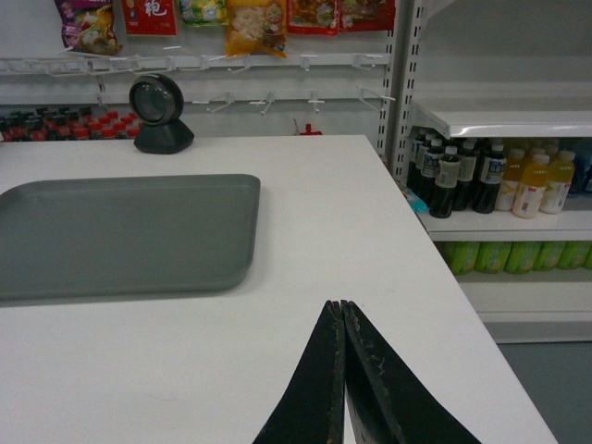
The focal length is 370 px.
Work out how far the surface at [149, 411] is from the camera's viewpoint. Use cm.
It's roughly 24.8 centimetres from the lens.
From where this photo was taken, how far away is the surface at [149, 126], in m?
Depth: 0.684 metres.
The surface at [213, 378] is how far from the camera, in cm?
Roughly 27.0 centimetres.
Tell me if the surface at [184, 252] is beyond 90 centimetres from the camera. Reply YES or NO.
NO
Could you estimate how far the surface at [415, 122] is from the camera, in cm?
About 116.8 centimetres from the camera.
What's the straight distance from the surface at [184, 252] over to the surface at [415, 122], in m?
Just about 0.973 metres.
